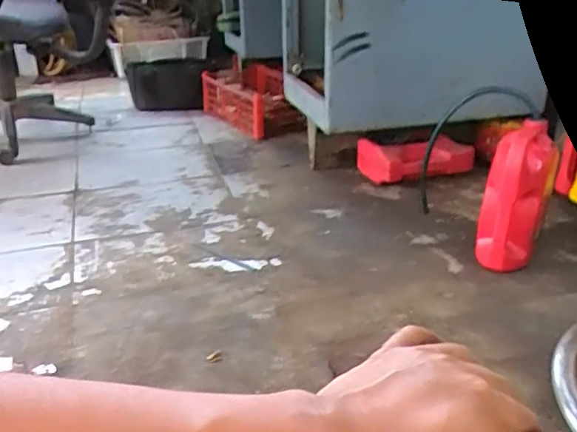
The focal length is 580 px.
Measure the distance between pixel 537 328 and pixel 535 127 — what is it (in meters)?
0.351

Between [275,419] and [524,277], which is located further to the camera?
[524,277]

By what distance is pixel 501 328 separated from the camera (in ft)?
3.178

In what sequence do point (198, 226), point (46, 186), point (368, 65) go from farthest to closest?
point (46, 186) > point (198, 226) > point (368, 65)

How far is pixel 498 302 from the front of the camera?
3.374 feet

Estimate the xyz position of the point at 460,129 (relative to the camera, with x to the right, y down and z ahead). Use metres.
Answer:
(0.393, -0.199, 1.316)

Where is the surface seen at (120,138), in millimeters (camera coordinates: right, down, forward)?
(-462, -213, 1588)

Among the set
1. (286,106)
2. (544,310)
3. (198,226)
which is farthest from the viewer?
(286,106)

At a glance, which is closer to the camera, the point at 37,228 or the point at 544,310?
the point at 544,310

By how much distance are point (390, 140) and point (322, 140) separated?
6.14 inches

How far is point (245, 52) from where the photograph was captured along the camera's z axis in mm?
1601

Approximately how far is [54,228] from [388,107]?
2.540 feet

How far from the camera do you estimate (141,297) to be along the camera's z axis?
1078 mm

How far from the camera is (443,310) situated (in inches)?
39.21

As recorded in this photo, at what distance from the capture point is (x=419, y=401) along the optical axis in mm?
271

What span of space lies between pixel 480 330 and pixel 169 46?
3.923 ft

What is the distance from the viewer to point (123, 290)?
3.592 ft

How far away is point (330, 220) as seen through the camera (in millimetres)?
1281

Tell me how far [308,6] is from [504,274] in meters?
0.695

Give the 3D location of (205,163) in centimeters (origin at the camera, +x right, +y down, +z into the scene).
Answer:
(-21.9, -13.9, 151.2)

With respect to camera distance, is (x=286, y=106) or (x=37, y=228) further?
(x=286, y=106)

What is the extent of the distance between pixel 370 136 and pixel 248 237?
1.200ft

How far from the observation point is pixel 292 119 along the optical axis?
159.0 centimetres
